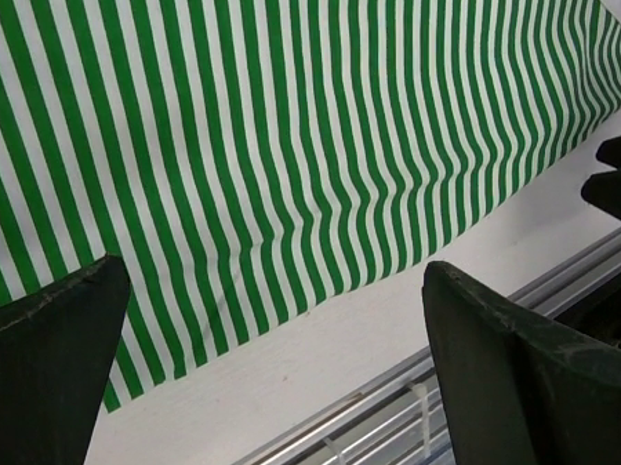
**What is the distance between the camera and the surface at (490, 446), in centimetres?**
10.2

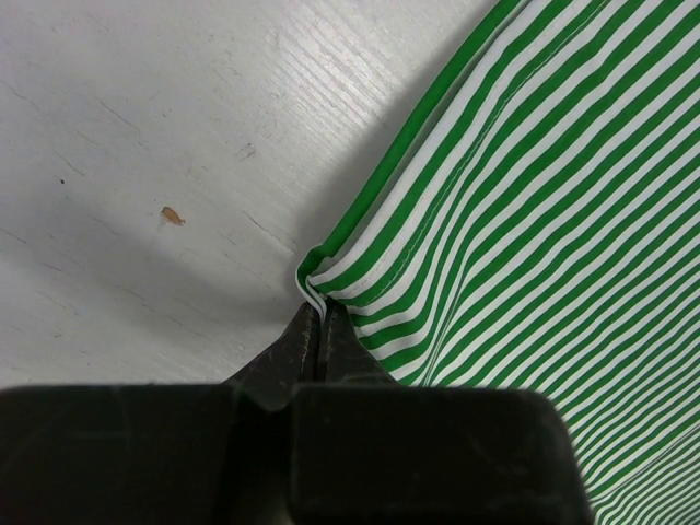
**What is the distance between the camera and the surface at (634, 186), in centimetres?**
15.0

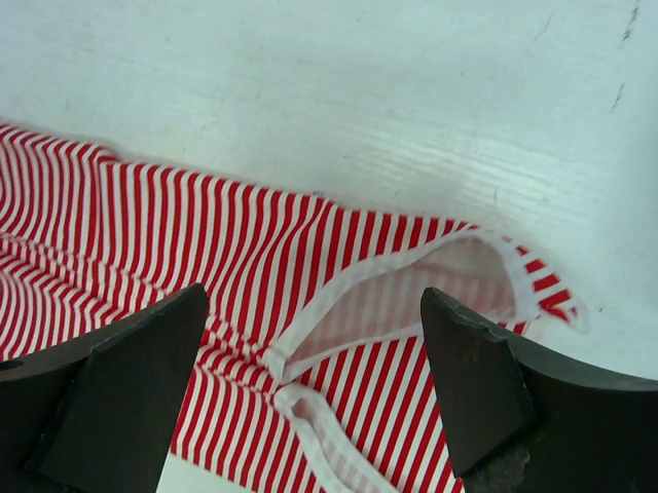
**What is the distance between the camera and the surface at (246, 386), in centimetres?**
26.7

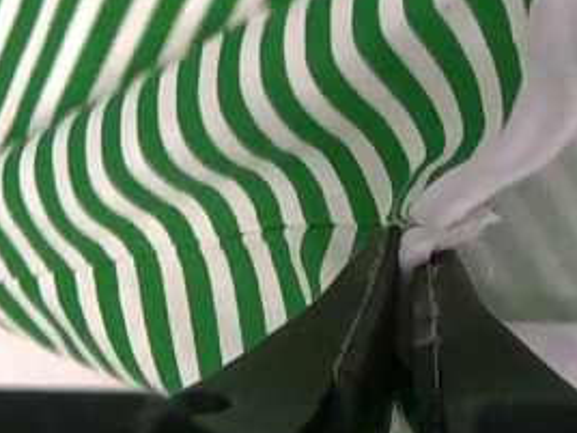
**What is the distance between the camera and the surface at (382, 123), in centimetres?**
16.3

